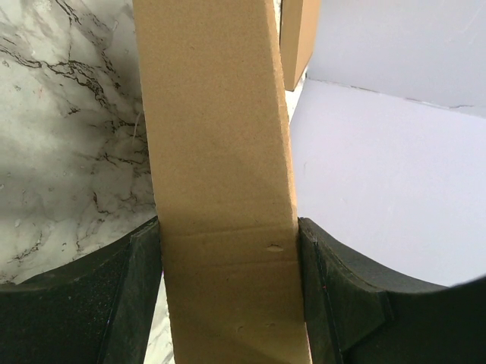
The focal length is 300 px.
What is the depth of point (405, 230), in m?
0.737
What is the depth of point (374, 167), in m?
0.783
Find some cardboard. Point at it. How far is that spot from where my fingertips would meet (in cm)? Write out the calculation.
Where the fingertips would meet: pixel (231, 223), depth ≈ 14.9 cm
Cardboard: pixel (216, 117), depth ≈ 12.8 cm
Ahead = object depth - fingertip depth = 12.8 - 14.9 = -2.1 cm
Right of the fingertips ≈ -0.5 cm
Down from the fingertips ≈ -4.8 cm
Distance = sqrt(ahead^2 + right^2 + down^2) = sqrt((-2.1)^2 + (-0.5)^2 + (-4.8)^2) = 5.3 cm
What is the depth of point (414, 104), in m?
0.797
